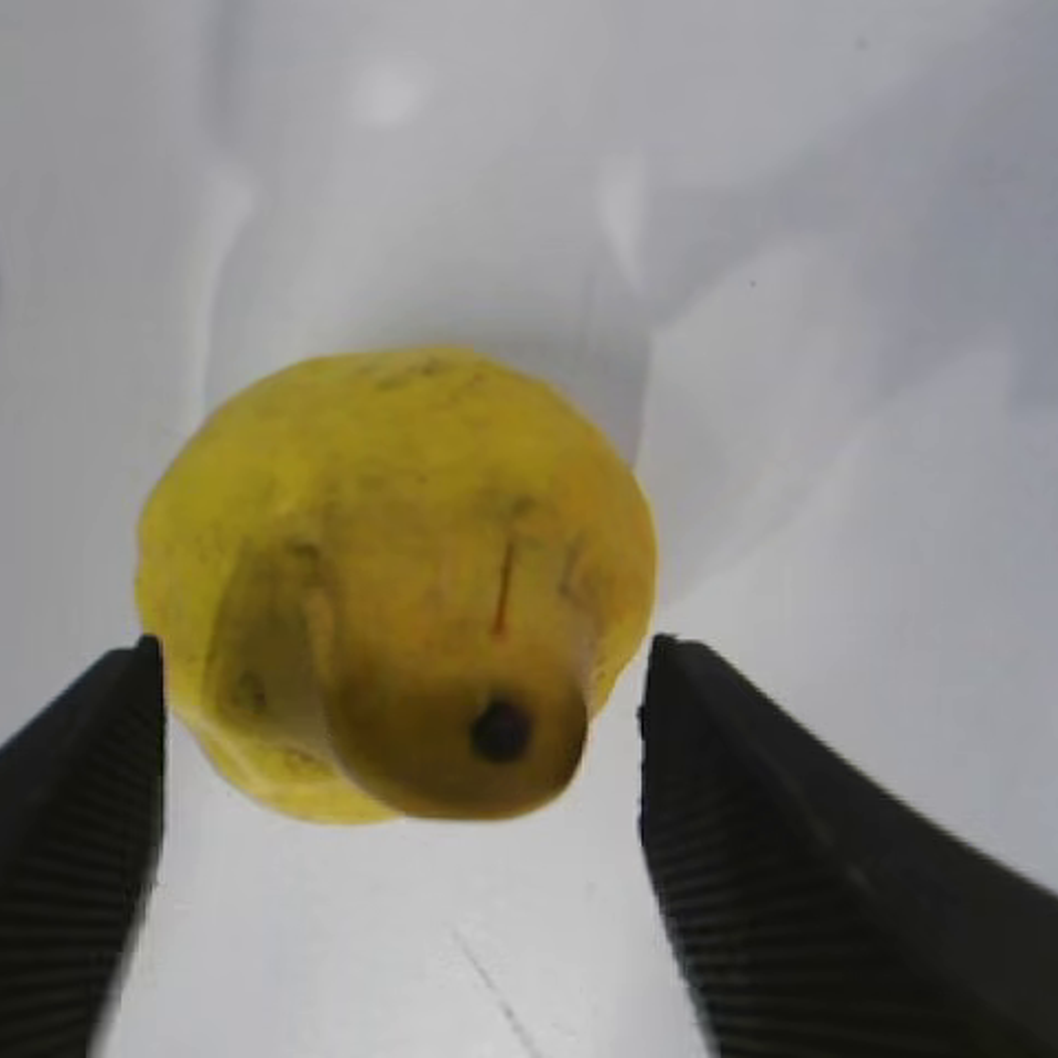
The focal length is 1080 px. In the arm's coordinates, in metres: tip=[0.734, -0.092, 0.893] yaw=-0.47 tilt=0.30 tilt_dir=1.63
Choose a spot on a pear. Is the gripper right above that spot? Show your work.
Pear: at (393, 571)
Spot straight below the gripper: (397, 715)
Gap right in the picture ~ -0.001 m
Gap up in the picture ~ 0.016 m
Picture right, in the arm's axes = (cos(yaw), sin(yaw)) = (cos(-0.47), sin(-0.47)) = (0.892, -0.453)
Picture up, in the arm's axes = (-sin(yaw), cos(yaw)) = (0.453, 0.892)
Move = gap right * picture right + gap up * picture up = -0.001 * (0.892, -0.453) + 0.016 * (0.453, 0.892) = (0.006, 0.015) m
New position = tip + move = (0.734, -0.092) + (0.006, 0.015) = (0.740, -0.077) m
Length of the move = sqrt(0.006**2 + 0.015**2) = 0.016 m
Lined up (within 0.02 m)? 0.016 < 0.02, so yes
